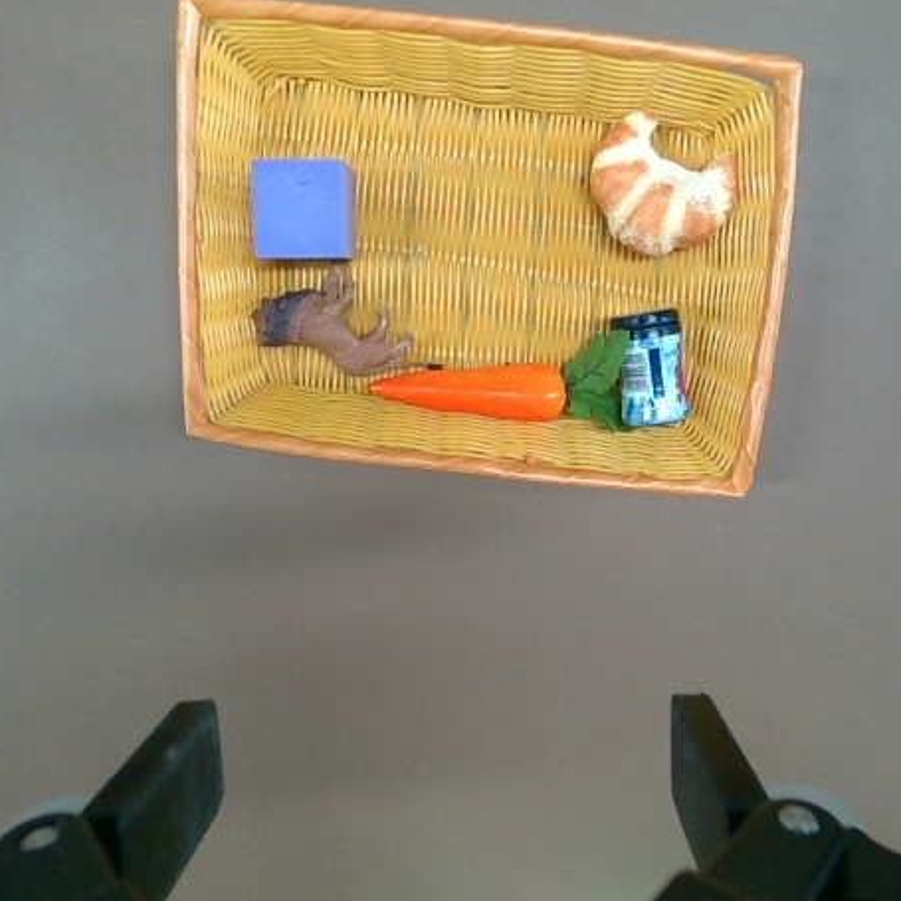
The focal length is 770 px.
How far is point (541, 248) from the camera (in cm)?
56.0
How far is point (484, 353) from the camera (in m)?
0.573
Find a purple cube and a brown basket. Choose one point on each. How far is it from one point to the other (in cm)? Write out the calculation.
Purple cube: pixel (303, 197), depth ≈ 49.3 cm
Brown basket: pixel (470, 123), depth ≈ 54.4 cm
Offset in the image plane ≈ 12.5 cm
Depth offset = 54.4 - 49.3 = 5.1 cm
Total distance = √(offset in the image plane² + depth offset²) = √(12.5² + 5.1²) = 13.5 cm
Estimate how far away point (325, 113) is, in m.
0.538
